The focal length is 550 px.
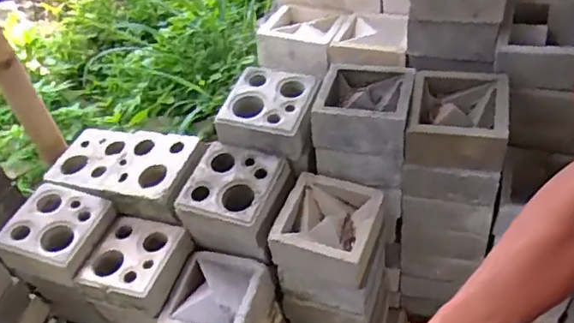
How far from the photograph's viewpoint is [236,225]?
4.014 ft

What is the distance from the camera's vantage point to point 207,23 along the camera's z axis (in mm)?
2335

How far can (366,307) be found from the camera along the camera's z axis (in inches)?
49.88

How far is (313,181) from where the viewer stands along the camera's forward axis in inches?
50.66

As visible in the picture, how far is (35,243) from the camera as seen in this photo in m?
1.247

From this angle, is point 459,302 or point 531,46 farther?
point 531,46

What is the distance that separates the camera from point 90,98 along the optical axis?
2.195 m

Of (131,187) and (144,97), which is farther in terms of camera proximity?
(144,97)

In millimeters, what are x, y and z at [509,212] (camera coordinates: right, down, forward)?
(507, 117, 1263)

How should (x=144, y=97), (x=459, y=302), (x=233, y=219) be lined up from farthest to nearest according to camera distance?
(x=144, y=97)
(x=233, y=219)
(x=459, y=302)

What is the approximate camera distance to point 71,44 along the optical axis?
2.356 meters

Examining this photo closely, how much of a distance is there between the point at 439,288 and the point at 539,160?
1.353 feet

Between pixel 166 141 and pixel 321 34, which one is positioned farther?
pixel 321 34

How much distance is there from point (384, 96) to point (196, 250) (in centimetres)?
57.9

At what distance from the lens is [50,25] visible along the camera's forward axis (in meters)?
2.419

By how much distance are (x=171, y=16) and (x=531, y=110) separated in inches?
69.30

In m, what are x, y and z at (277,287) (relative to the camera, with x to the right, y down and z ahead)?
(-0.024, 0.305, 1.344)

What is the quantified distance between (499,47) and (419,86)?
7.90 inches

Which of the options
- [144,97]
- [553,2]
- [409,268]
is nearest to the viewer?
[553,2]

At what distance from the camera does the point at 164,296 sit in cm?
124.2

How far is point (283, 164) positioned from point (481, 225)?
48.1 cm

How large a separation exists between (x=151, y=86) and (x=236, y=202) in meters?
1.147

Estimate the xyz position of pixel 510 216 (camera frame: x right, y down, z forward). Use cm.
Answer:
(50.8, 12.5, 126.1)
